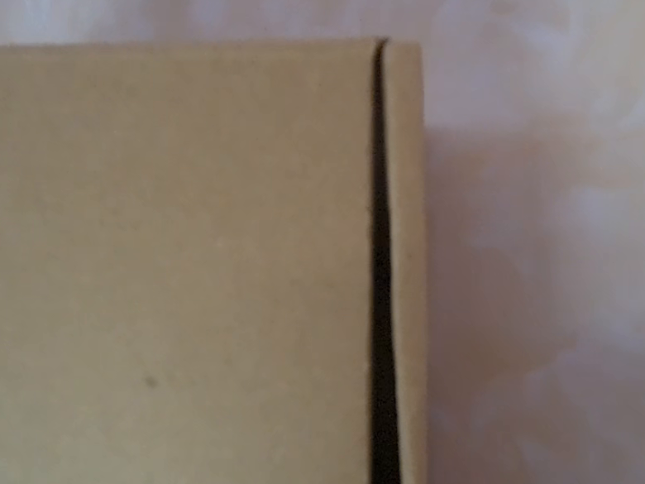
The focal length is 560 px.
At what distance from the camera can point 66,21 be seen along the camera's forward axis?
24.4 cm

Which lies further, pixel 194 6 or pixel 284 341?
pixel 194 6

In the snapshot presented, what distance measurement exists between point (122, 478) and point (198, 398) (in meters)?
0.02

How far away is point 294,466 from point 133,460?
0.097 feet

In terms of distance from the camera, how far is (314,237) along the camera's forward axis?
91mm

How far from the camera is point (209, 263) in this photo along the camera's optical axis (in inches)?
3.78

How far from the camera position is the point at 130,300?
10.1cm

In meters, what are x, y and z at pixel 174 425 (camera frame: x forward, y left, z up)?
(0.097, 0.024, -0.030)

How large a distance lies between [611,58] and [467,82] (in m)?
0.03

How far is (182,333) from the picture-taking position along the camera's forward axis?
97 mm

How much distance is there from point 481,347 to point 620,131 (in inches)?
2.05

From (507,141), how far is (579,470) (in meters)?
0.07

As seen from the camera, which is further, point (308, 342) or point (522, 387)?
point (522, 387)

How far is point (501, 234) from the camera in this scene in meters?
0.12

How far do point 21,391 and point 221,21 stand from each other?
118 millimetres

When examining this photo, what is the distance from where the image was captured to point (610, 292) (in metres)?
0.10

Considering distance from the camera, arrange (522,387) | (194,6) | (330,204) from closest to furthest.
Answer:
(330,204) → (522,387) → (194,6)

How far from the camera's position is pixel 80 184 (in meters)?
0.10

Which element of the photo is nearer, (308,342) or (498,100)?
(308,342)

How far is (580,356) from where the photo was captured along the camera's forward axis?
10.8 centimetres

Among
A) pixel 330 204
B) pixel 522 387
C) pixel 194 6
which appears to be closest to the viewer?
pixel 330 204

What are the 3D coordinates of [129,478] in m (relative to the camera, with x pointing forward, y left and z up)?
(0.100, 0.033, -0.039)

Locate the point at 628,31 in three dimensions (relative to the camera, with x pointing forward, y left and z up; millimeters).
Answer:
(103, -60, 38)
